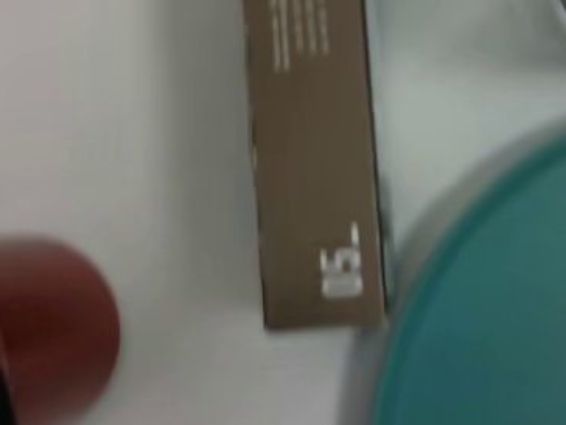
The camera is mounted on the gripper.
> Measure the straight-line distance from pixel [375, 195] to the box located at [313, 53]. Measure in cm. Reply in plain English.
Looks like 4.1cm.
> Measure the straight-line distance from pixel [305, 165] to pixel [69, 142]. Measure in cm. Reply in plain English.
Looks like 10.9cm.
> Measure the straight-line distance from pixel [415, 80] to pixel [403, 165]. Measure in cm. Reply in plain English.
Looks like 2.9cm.
